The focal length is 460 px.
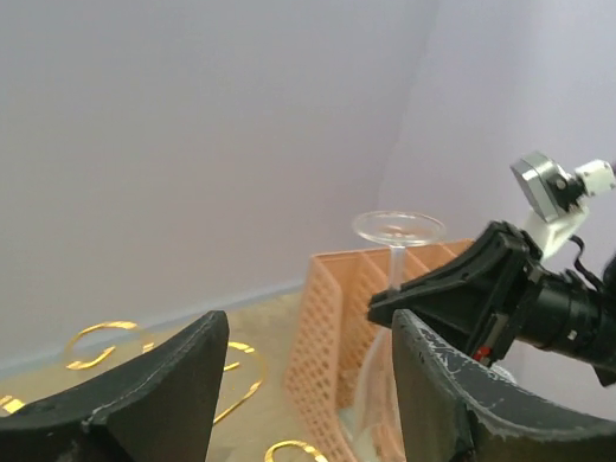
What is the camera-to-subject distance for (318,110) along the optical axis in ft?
2.770

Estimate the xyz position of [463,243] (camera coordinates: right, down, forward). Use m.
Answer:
(0.269, 0.022, 0.781)

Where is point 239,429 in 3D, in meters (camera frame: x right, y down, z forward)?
(-0.103, 0.301, 0.696)

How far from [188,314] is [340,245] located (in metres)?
0.386

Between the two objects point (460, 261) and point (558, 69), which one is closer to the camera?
point (460, 261)

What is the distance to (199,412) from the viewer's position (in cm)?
11.3

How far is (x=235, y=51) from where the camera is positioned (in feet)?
2.272

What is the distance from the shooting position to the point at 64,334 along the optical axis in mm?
766

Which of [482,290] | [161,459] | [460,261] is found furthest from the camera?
[460,261]

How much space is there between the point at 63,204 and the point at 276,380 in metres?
0.432

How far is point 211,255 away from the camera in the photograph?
0.868m

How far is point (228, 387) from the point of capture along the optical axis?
75.8 centimetres

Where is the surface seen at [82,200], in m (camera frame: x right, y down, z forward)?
(-0.320, -0.043, 0.671)

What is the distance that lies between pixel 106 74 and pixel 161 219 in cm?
24.3

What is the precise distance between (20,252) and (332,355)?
17.91 inches

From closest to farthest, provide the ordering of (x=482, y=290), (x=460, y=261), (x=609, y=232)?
(x=482, y=290) < (x=460, y=261) < (x=609, y=232)

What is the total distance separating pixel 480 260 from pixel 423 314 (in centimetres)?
6.0

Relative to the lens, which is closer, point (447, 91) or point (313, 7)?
point (313, 7)

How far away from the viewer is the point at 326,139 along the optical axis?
892mm

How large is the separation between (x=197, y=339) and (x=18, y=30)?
568mm

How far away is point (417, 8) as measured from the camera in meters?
0.861

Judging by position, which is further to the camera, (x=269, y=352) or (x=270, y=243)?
(x=270, y=243)

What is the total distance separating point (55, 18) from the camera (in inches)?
21.45
